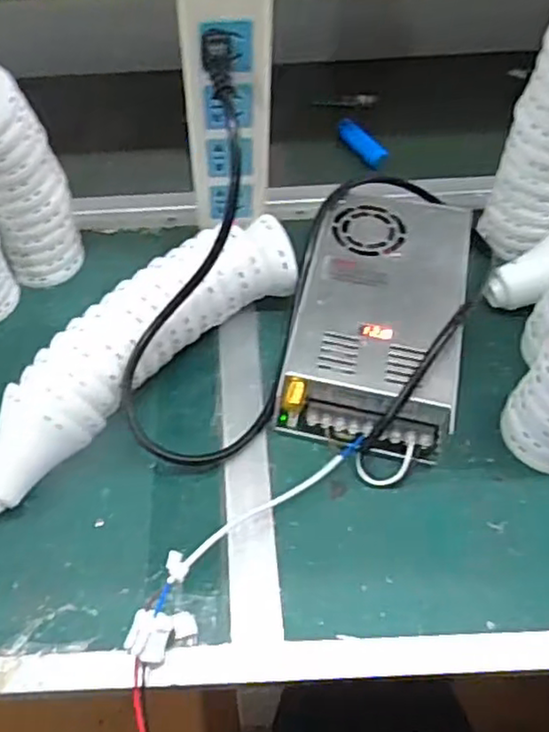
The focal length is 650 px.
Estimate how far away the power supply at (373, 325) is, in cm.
49.9
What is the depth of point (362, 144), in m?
0.633
